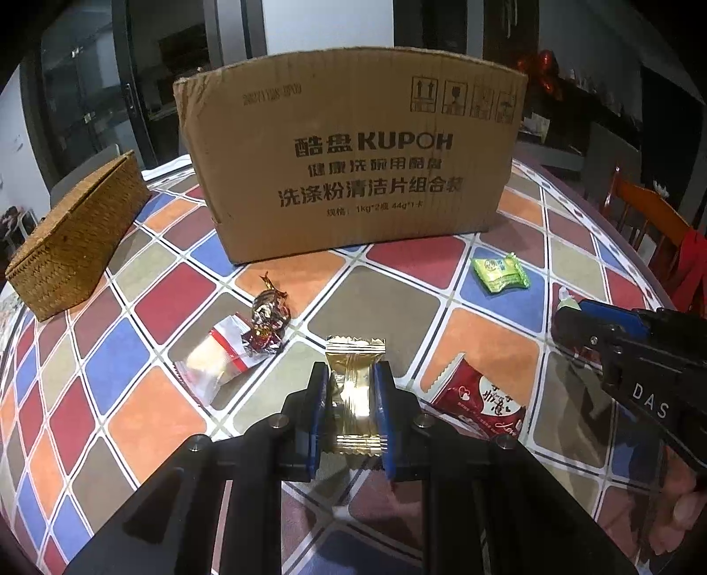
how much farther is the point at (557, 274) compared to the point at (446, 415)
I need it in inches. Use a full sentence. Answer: Compared with the point at (446, 415), the point at (557, 274) is farther from the lens by 2.6 in.
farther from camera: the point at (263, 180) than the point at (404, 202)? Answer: no
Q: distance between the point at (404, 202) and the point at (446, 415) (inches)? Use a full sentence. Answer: Measured in 3D, the distance from the point at (404, 202) to the point at (446, 415) is 5.7 in.
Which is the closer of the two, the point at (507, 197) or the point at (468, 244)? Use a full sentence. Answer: Comparing the point at (507, 197) with the point at (468, 244), the nearer to the camera is the point at (468, 244).
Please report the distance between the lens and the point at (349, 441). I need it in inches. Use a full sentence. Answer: From the viewpoint of this photo, the point at (349, 441) is 4.0 in away.
